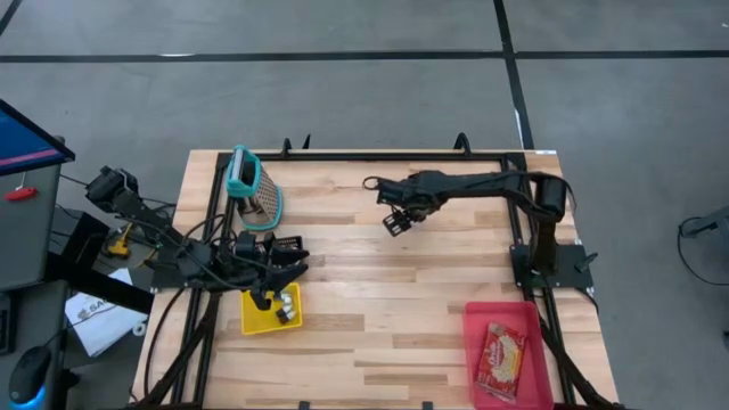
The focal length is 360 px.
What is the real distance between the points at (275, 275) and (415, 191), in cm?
34.2
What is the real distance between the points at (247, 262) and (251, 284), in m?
0.049
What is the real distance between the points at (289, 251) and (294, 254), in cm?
1.2
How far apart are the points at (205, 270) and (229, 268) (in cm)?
6.1
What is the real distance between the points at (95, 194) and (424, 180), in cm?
68.2
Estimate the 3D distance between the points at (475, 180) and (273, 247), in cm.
43.0
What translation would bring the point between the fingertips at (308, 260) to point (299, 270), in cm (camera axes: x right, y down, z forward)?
-1.4, 1.6, -2.3
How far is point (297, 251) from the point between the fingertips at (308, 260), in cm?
3.2
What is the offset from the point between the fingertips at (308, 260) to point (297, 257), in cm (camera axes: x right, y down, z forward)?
-2.5, -0.1, 2.3
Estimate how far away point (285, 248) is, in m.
0.741
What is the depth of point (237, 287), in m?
0.711
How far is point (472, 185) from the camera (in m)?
0.738
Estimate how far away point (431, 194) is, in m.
0.777
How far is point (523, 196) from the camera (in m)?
0.690
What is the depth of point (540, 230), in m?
0.800
